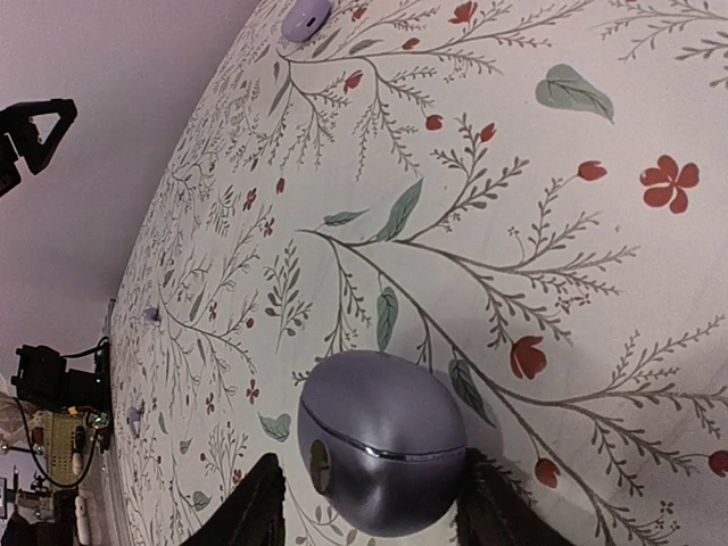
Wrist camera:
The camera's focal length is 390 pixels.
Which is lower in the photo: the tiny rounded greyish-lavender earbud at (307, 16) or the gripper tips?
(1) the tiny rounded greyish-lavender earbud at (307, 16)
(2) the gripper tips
(2) the gripper tips
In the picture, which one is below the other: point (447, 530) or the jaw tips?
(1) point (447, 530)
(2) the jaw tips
(1) point (447, 530)
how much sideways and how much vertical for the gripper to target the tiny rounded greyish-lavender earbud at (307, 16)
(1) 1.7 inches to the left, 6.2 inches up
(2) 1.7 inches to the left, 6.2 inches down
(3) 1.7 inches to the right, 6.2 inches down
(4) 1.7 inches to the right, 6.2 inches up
(1) 1.7 inches to the left, 6.2 inches up
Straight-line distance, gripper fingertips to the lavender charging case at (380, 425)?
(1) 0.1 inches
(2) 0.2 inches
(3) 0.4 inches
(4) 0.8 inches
(4) 0.8 inches
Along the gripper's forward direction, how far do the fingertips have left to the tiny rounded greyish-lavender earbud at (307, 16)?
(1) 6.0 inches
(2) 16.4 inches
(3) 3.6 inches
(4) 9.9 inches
(4) 9.9 inches
